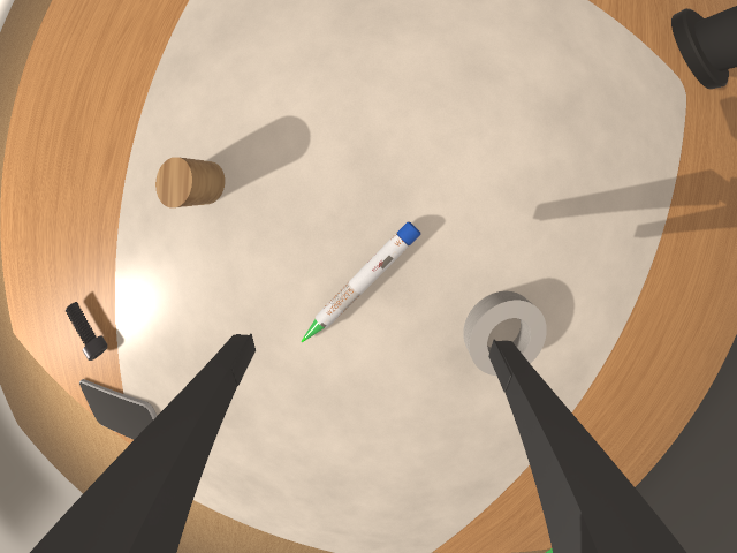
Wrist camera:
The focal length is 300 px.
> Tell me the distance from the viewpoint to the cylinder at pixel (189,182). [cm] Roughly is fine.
15 cm, roughly.
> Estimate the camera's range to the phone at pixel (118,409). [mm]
255 mm, roughly.
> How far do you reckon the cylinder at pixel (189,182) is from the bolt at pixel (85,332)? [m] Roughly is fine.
The distance is about 0.24 m.
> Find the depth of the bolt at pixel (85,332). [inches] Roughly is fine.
The camera is 9 in from the bolt at pixel (85,332).
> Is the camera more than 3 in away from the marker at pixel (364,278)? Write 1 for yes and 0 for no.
1
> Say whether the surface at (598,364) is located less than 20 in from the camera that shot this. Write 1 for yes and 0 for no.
1
